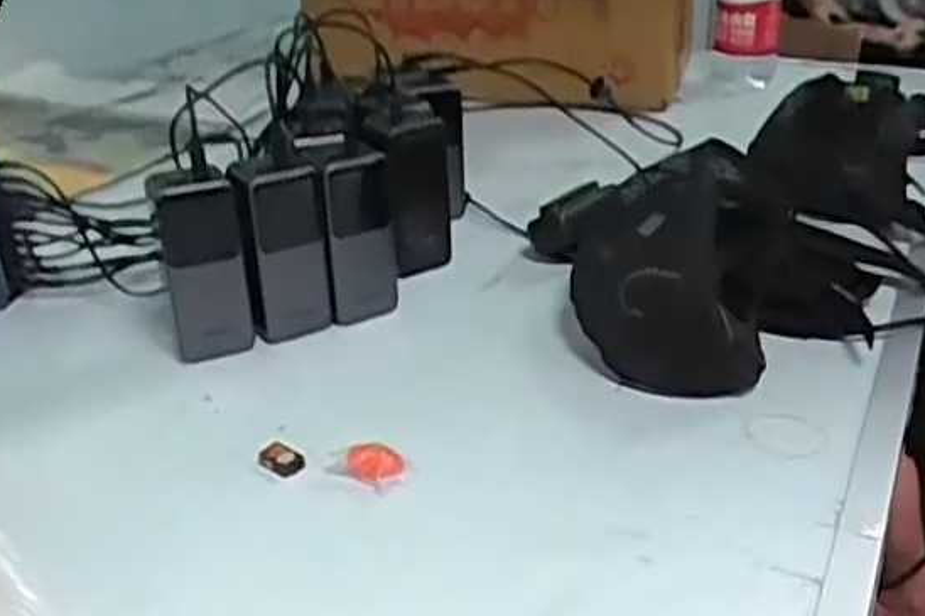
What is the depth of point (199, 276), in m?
0.736
